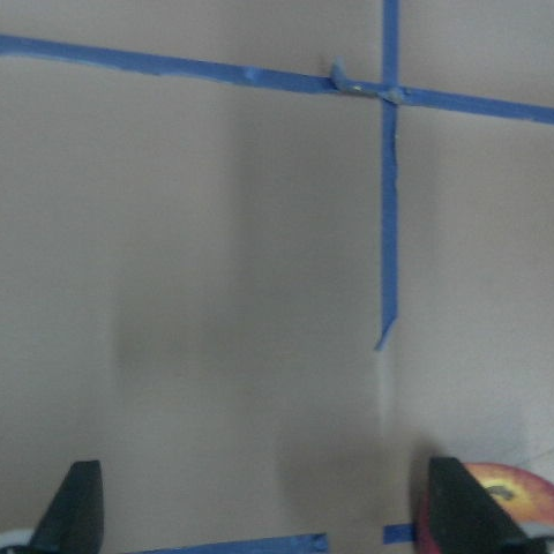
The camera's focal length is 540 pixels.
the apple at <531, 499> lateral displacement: right by 6.1 in
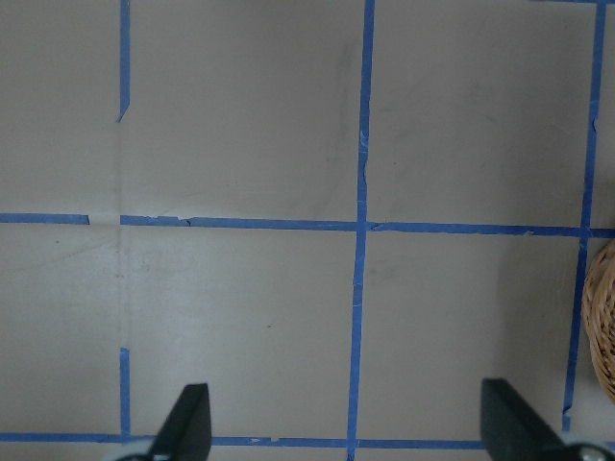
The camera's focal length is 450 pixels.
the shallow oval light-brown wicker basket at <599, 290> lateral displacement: right by 10.2 in
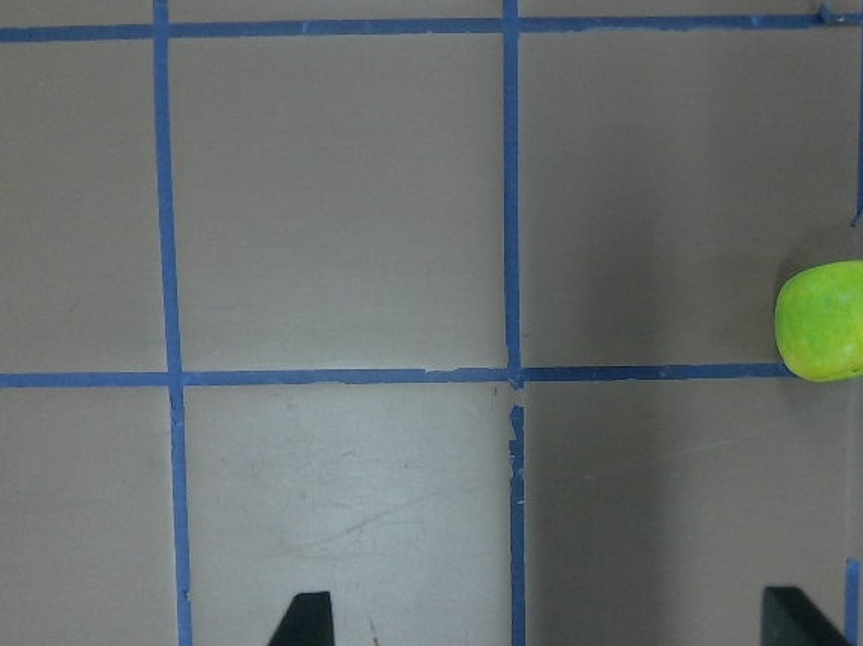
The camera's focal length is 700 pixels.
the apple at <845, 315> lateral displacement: right by 7.9 in
